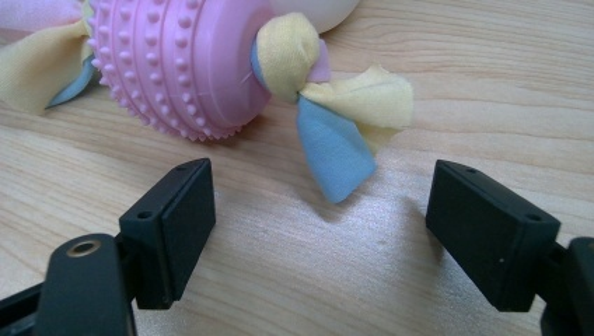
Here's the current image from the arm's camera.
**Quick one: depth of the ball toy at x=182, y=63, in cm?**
around 7.5 cm

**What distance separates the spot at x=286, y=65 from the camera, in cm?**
around 8.3 cm

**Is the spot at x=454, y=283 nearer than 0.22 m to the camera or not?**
yes

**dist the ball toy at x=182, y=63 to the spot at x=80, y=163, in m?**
around 0.068 m

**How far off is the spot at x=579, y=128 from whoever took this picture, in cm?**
around 12.1 cm

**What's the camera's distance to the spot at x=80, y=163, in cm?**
around 11.2 cm

